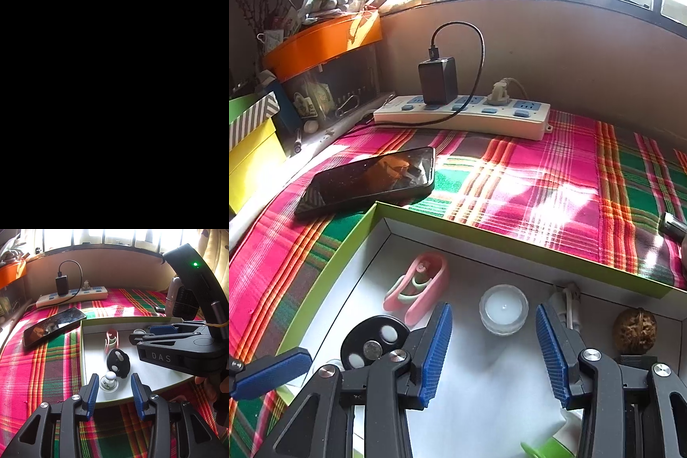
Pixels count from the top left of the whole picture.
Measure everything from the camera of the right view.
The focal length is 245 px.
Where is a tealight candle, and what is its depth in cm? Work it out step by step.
Pixel: (504, 309)
Edge pixels: (504, 283), (504, 336)
Size in pixels = 336 - 283 = 53 px
Actual size ≈ 2.9 cm
Depth = focal length × actual size / size in pixels = 245 × 2.9 / 53 = 13.4 cm
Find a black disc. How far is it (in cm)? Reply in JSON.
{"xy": [375, 340], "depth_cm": 11.4}
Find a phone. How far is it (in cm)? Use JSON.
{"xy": [371, 182], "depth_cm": 21.4}
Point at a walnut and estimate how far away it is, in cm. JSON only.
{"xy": [635, 330], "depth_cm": 11.4}
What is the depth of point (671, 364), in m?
0.12
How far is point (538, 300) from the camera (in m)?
0.15
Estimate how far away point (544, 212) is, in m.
0.20
